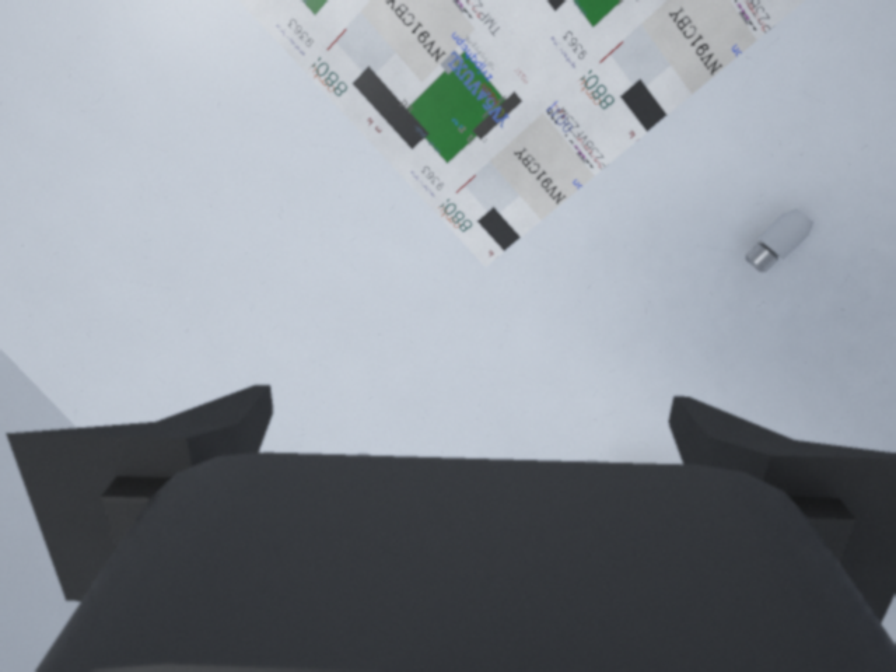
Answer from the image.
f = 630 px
(1) Where does the spot at (247, 4) sit relative to the end effector, in its frame, along all three axes? Use a full sentence.
Solution: To bring the fingertips to the spot at (247, 4), the gripper must move 0.123 m to the left, 0.088 m up and 0.267 m forward.
(2) Where does the spot at (552, 38) sit relative to the end effector, in its frame, along all three axes? Use a full sentence.
Solution: To bring the fingertips to the spot at (552, 38), the gripper must move 0.046 m to the right, 0.071 m up and 0.261 m forward.
(3) Where does the spot at (889, 171) sit relative to the end effector, in its frame, along all three axes? Use a full sentence.
Solution: To bring the fingertips to the spot at (889, 171), the gripper must move 0.245 m to the right, 0.001 m up and 0.253 m forward.
(4) Relative to the gripper, how far over to the left or right is the plug at (780, 240)? Use a full sentence.
Solution: The horizontal offset in the image from the tool tip to the plug at (780, 240) is 0.183 m to the right.
(5) Along the approach vector, what's the offset from the TCP to the plug at (780, 240)? Use a full sentence.
Solution: Depth-wise, along the approach, the plug at (780, 240) lies in front of the fingers by 0.236 m.
